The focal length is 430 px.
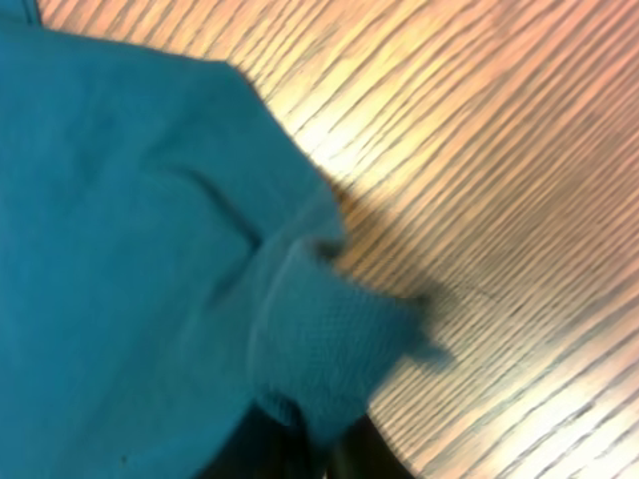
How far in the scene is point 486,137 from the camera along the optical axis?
0.183 m

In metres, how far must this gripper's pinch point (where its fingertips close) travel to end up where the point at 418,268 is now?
0.111

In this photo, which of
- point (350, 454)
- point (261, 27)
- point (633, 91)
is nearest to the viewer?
point (350, 454)

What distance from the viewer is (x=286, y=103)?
197 millimetres

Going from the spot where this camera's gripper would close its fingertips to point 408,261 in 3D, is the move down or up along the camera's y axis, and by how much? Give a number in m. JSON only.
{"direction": "up", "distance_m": 0.025}

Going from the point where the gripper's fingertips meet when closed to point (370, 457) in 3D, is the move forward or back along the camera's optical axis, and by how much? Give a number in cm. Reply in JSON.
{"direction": "back", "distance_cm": 3.6}

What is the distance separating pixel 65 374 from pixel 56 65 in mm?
164

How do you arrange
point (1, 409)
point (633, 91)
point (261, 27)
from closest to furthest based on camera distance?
point (633, 91) < point (261, 27) < point (1, 409)

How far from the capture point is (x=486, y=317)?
0.622 ft

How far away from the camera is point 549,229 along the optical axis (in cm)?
18.2

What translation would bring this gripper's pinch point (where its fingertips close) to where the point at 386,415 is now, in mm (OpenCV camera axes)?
(34, 48, 107)

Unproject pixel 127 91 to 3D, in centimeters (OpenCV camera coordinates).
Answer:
(-9.5, -7.3, 21.0)

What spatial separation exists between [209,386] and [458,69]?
187 mm

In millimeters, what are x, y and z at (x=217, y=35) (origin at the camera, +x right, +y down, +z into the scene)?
(-48, -96, 201)

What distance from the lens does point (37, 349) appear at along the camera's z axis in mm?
233

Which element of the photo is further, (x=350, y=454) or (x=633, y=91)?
(x=633, y=91)

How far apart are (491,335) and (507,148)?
3.17 inches

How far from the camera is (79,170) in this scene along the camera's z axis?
0.219m

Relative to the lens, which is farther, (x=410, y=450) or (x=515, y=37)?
(x=410, y=450)

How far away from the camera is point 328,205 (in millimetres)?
197

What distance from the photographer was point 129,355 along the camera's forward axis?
0.728ft

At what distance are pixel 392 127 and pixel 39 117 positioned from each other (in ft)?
0.595

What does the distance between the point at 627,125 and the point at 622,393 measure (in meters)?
0.110

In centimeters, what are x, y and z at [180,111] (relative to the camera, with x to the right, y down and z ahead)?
(-6.7, -6.2, 20.5)

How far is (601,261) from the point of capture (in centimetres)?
17.9

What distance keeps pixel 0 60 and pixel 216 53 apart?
121mm

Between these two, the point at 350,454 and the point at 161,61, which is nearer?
the point at 350,454
